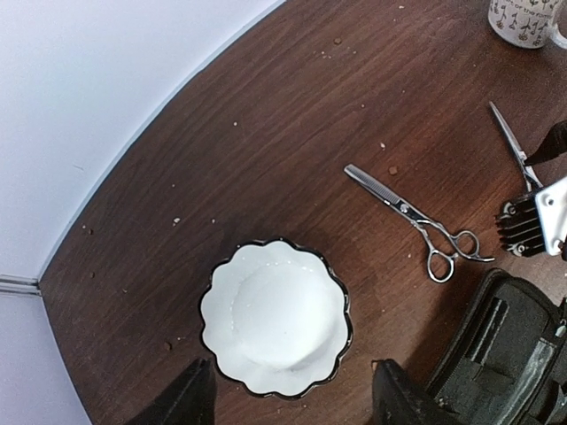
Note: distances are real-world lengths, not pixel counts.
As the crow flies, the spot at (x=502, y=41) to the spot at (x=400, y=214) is 28 centimetres.
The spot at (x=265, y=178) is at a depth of 32 centimetres.
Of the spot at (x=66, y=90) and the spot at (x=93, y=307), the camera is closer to the spot at (x=66, y=90).
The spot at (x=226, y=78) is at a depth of 38 centimetres.
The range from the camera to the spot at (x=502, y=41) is 26 centimetres.
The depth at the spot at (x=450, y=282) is 24 centimetres.
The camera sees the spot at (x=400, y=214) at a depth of 27 centimetres.
